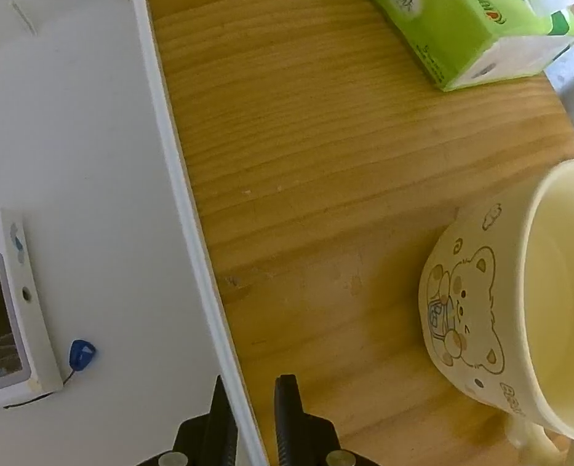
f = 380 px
Along the camera's viewing axis, the spot at pixel (120,141) is 18.9 cm out.
Of the spot at pixel (120,264) and the spot at pixel (437,234), the camera is closer to the spot at pixel (120,264).
In this image, the depth of the spot at pixel (119,147) is roughly 18.7 cm.
For the spot at pixel (475,348) versus the spot at pixel (208,105), closer to the camera is the spot at pixel (475,348).
As the crow flies, the spot at pixel (120,264) to the spot at pixel (475,348) is 17.9 cm.
By my estimate, the spot at pixel (29,442) is 15.7 cm from the camera.
The distance separating the spot at pixel (29,442) and the spot at pixel (120,141) is roughly 18.1 cm.
